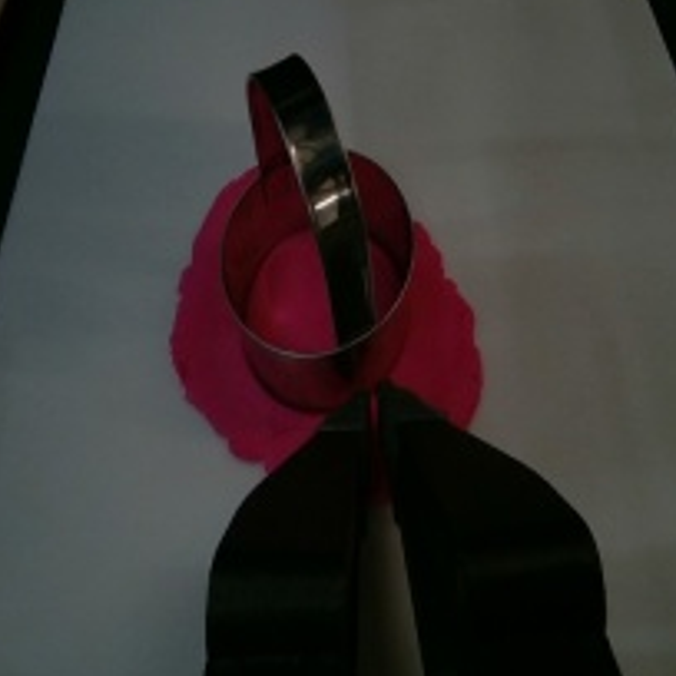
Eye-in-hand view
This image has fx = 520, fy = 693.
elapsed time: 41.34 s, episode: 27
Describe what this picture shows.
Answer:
A dark gripper reaches toward a round metal cutter with an arched handle, which sits on a flattened piece of bright pink dough on a pale surface.
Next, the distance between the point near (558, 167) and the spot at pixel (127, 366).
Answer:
~17.6 cm
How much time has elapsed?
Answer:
41.34 s
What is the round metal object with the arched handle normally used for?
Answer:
Cutting out round shapes
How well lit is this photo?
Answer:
Dimly lit, quite dark
